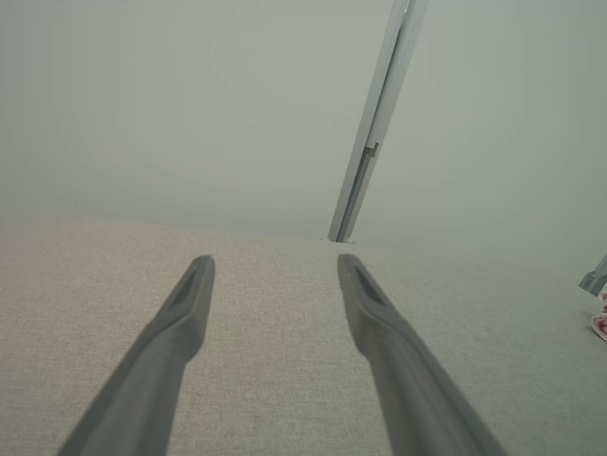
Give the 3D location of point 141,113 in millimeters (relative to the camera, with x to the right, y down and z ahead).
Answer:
(-323, -229, 602)

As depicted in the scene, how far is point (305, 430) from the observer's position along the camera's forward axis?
0.202 metres

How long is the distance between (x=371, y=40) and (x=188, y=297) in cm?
72.5

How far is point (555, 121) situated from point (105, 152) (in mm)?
1083

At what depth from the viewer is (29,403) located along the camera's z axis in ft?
0.560

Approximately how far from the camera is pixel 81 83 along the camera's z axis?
554mm

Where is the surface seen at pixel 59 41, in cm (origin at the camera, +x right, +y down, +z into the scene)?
(-43.4, -33.4, 51.9)

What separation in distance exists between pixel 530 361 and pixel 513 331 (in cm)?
4.7

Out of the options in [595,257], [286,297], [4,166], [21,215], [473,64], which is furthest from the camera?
[595,257]

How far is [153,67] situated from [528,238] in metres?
1.102

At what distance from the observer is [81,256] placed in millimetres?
317

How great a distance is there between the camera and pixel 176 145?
2.110 ft

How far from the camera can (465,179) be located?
85.5 centimetres

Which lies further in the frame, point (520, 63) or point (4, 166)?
point (520, 63)

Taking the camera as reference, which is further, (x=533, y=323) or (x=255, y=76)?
(x=255, y=76)

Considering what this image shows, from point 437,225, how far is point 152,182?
0.748 m

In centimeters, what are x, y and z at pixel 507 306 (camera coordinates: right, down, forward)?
(27.0, 10.4, 42.3)

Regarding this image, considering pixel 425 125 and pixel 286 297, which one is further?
pixel 425 125

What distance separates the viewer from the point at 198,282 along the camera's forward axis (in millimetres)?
86

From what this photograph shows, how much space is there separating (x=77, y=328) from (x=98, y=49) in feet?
1.793

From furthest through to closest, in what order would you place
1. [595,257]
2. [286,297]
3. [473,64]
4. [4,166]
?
[595,257] → [473,64] → [4,166] → [286,297]

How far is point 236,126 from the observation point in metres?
0.660

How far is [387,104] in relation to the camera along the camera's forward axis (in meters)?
0.734
